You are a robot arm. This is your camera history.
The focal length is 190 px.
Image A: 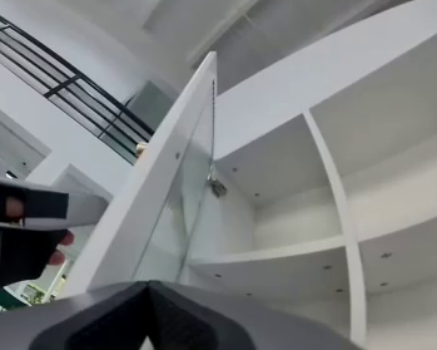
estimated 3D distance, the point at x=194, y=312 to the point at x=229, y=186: 52 centimeters.
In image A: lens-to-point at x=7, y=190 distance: 7 centimeters.
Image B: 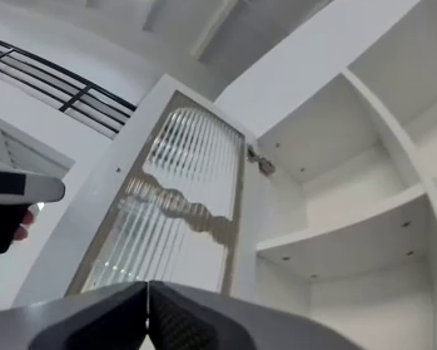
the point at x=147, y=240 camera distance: 22 centimeters.
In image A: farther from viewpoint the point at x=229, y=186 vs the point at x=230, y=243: The point at x=229, y=186.
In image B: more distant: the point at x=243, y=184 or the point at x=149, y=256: The point at x=243, y=184.
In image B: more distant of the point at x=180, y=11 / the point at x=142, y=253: The point at x=180, y=11.
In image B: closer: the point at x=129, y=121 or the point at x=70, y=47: The point at x=129, y=121.
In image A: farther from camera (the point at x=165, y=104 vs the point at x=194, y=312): The point at x=165, y=104.
